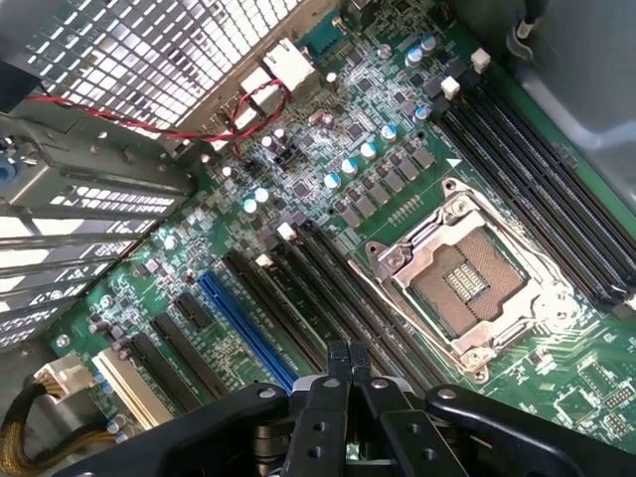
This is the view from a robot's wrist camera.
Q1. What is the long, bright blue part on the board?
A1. An expansion slot

Q2. I need to know which of the motherboard near 397,149 and the spot at pixel 130,166 is farther from the camera. Reply in plain English.
A2. The motherboard near 397,149, it's more distant.

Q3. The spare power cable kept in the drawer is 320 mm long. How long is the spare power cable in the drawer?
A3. 320 mm

Q4. Is the CPU socket near 467,283 further away from the camera than the spot at pixel 498,459?
A4. yes

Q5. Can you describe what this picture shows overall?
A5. A green circuit board is mounted inside a metal computer case, with various slots, connectors and a metal-framed socket on it. A black gripper reaches in from the bottom edge. Thin red and black wires run across the upper left, near the perforated metal panel.

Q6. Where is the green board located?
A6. Inside a metal computer case

